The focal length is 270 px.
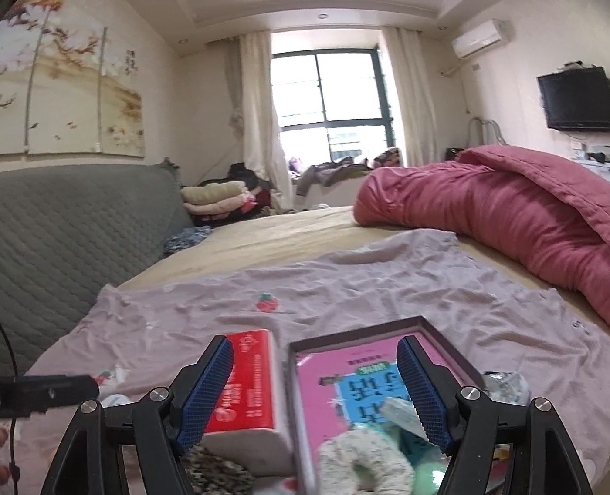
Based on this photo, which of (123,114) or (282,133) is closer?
(123,114)

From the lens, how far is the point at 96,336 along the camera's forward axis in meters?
0.51

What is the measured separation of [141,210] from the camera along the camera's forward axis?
1272 mm

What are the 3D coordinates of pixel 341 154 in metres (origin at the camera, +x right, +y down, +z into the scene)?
(0.500, -1.320, 3.622)

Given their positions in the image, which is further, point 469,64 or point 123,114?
point 469,64

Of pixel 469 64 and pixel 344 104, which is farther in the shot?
pixel 344 104

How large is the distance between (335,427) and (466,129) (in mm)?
3733

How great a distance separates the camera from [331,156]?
3.61m

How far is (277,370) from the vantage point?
290 millimetres

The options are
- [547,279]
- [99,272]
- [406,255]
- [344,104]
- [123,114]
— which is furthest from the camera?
[344,104]

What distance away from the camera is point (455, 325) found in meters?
0.37

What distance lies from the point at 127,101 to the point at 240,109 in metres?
1.47

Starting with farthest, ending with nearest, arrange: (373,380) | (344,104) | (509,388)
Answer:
(344,104)
(373,380)
(509,388)

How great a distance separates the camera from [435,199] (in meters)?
0.92

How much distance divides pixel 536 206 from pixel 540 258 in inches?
5.27

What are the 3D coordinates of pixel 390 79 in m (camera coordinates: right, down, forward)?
(1.059, -2.204, 2.859)

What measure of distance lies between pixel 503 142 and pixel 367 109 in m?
1.98

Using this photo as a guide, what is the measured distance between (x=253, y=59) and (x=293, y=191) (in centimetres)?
162.3

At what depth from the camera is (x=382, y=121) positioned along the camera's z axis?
3.51m

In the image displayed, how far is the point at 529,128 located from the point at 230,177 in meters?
3.12

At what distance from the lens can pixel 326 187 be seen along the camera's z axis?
9.875ft

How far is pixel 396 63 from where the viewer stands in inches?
99.75

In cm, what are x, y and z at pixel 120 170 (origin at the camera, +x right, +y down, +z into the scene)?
(-103.9, -45.5, 121.4)
